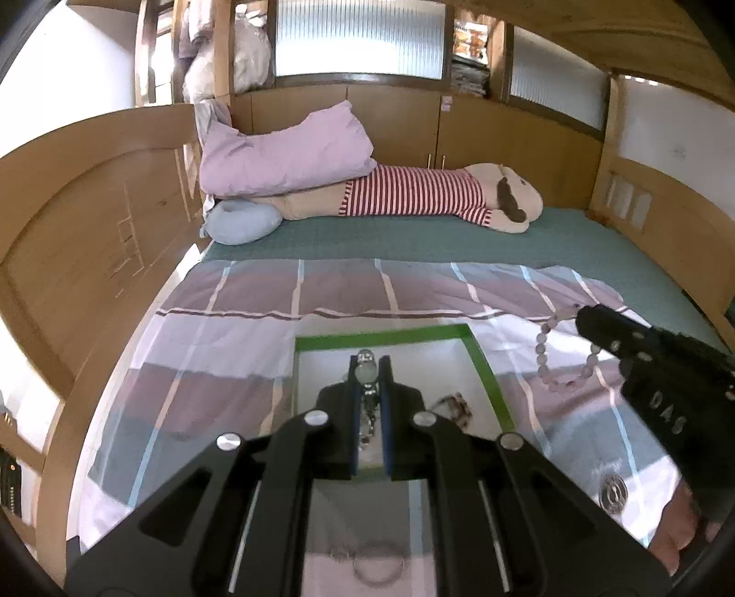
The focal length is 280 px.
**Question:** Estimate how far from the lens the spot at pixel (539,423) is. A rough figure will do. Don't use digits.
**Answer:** thirty-five centimetres

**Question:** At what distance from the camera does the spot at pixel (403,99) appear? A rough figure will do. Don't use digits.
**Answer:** ninety-three centimetres

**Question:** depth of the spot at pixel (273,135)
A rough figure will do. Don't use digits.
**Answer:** eighty-one centimetres

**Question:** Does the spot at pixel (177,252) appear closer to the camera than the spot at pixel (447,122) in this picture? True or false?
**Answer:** true

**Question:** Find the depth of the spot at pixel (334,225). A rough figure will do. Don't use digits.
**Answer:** eighty-eight centimetres

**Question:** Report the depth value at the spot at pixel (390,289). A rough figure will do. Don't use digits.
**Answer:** sixty-two centimetres

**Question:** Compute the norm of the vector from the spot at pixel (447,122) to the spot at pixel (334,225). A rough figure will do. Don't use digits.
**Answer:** sixty-seven centimetres

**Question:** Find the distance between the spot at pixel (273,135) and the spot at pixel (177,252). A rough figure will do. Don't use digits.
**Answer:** fifty centimetres

